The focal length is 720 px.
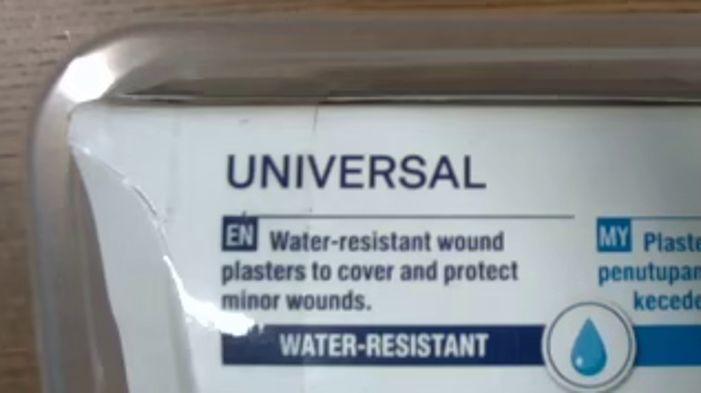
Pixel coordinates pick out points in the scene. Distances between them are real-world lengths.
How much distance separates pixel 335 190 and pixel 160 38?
5.80 inches

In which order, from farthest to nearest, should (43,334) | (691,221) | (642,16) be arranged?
(43,334)
(642,16)
(691,221)

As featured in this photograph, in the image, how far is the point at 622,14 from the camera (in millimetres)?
187

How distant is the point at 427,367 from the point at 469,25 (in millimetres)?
143

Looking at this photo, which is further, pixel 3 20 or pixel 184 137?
pixel 3 20

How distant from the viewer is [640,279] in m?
0.062

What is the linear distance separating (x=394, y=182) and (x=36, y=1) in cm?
16.7

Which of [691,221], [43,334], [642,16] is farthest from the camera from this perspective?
[43,334]

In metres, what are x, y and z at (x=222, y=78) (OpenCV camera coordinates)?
(-0.033, -0.032, 0.201)

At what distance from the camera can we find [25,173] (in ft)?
0.692

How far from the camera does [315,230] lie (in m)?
0.068

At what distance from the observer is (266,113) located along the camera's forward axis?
68mm

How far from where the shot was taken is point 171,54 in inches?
7.91

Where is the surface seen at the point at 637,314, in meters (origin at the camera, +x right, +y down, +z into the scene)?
(0.026, 0.011, 0.062)

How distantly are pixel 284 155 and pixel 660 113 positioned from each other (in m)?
0.035

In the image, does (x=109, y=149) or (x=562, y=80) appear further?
(x=562, y=80)

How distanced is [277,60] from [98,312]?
0.087 metres

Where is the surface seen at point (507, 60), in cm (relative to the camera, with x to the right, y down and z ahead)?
(4.3, -3.7, 19.2)

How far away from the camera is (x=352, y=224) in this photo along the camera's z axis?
67 mm

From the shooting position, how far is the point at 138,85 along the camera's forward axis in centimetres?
20.3

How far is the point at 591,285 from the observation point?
0.206 feet
